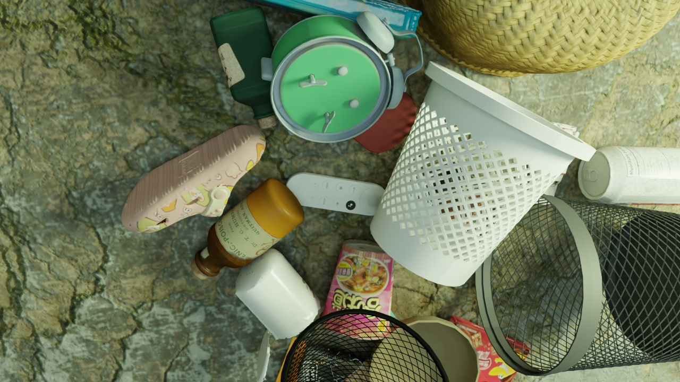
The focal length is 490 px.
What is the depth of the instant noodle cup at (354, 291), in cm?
64.2
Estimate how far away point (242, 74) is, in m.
0.531
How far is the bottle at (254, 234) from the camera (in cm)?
60.8
